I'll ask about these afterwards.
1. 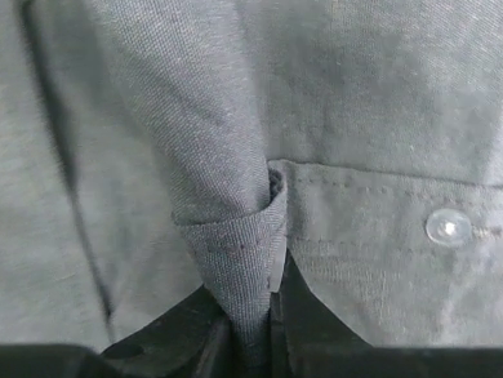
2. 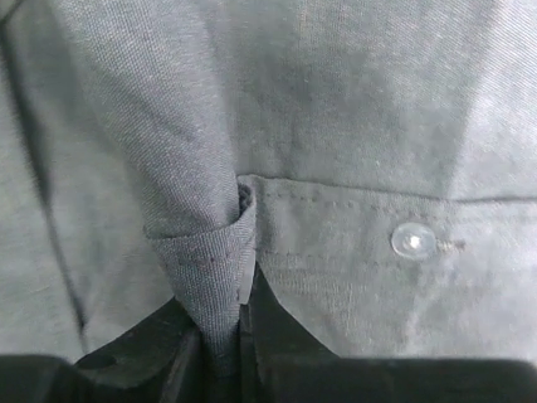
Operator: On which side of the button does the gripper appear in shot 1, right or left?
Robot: Left.
